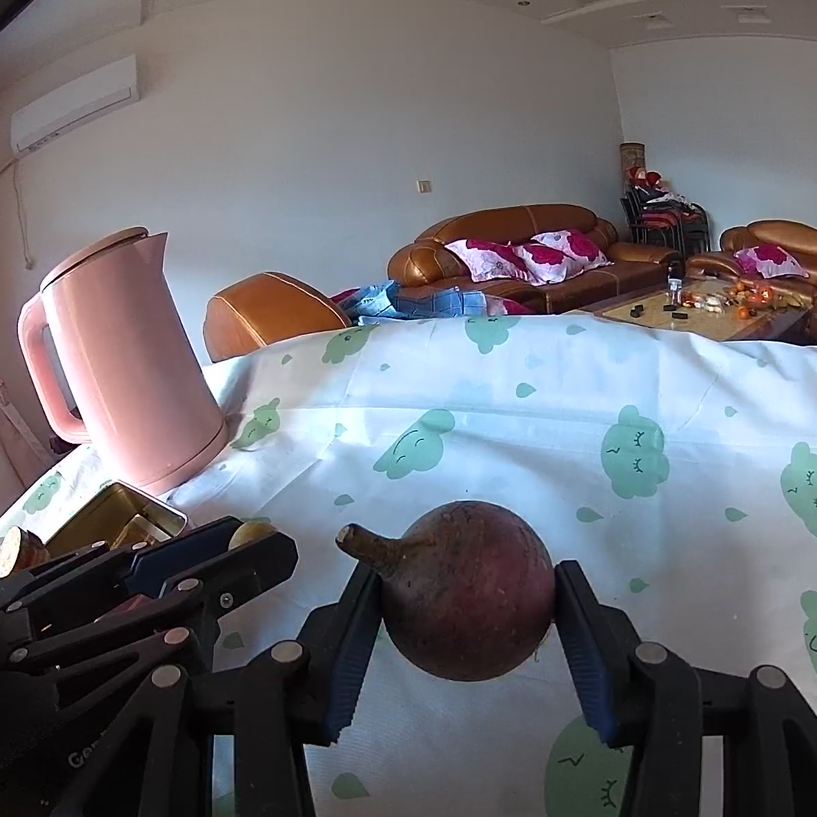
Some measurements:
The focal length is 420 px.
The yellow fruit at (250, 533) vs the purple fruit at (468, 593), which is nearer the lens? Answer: the purple fruit
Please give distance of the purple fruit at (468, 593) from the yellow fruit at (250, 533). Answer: 9.9cm
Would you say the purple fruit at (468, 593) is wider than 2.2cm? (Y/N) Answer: Y
